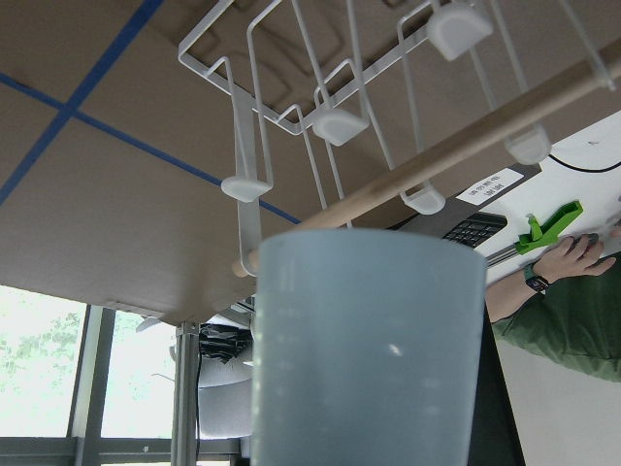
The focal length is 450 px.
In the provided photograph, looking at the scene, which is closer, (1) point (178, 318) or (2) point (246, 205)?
(2) point (246, 205)

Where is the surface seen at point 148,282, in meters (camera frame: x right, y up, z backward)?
(-0.251, -0.080, -0.693)

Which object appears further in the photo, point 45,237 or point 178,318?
point 178,318

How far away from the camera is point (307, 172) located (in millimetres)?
498

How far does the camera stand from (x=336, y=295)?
10.7 centimetres

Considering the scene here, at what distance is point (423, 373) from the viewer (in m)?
0.107

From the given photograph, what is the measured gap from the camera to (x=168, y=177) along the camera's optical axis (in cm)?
48.2

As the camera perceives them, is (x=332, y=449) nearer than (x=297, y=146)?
Yes

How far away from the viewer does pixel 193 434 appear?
751mm

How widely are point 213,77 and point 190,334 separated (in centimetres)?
57.9

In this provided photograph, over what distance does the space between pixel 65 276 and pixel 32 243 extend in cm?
9.6

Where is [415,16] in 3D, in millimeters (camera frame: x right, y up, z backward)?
(80, 166, -345)

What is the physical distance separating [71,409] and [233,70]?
6.876 feet

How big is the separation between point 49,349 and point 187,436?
5.254 ft

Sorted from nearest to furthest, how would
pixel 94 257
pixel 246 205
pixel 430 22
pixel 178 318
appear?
pixel 430 22 → pixel 246 205 → pixel 94 257 → pixel 178 318

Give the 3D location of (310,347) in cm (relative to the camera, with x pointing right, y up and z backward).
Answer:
(0.0, -2.8, -10.8)

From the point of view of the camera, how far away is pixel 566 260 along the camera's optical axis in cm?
95.6

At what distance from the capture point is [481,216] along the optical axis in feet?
2.645

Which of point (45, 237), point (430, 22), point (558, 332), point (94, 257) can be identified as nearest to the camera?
point (430, 22)

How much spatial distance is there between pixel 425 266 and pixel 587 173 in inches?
30.34

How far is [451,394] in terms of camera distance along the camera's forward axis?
11.2 cm

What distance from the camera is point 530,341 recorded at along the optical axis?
1.103 meters

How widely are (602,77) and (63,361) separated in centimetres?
232.5
